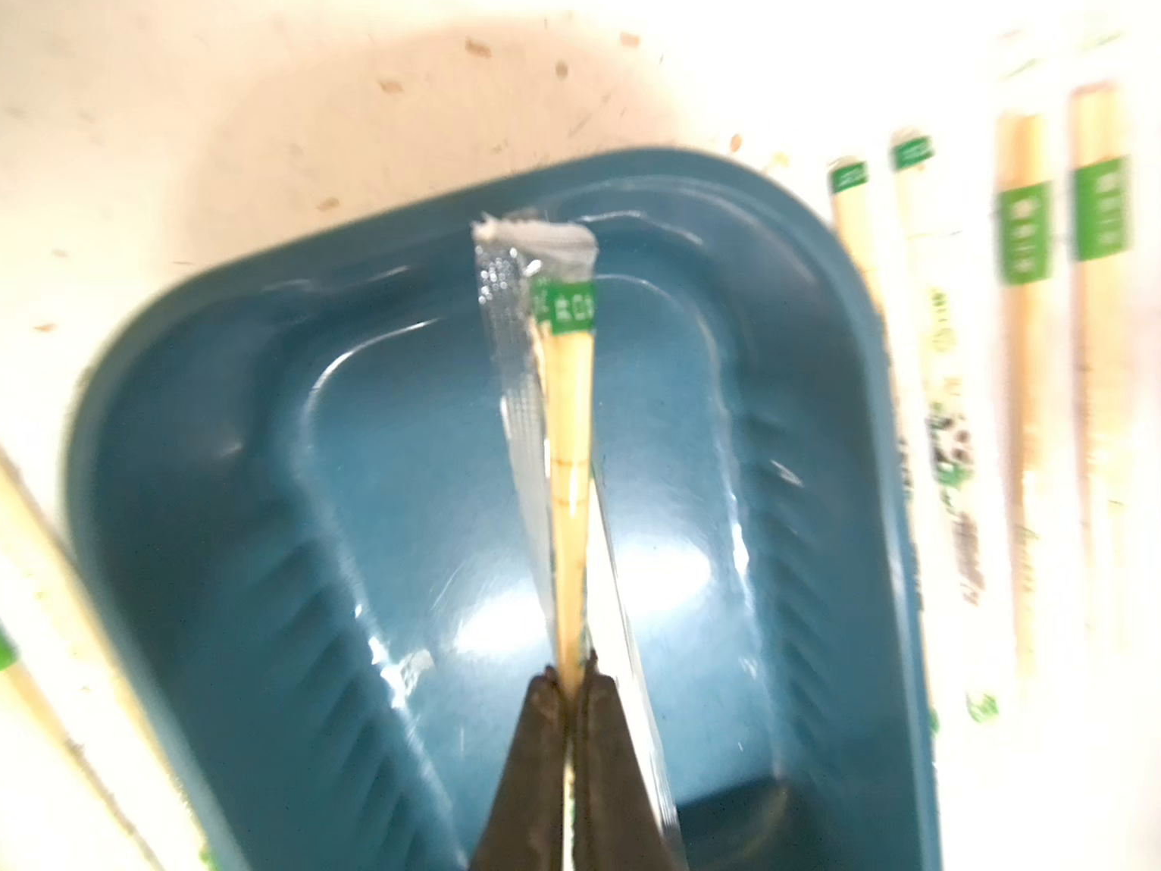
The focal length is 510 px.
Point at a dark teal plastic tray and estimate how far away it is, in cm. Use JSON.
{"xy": [298, 537], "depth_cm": 15.2}
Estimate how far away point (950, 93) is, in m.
0.15
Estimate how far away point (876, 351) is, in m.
0.10
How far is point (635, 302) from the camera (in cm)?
15.3
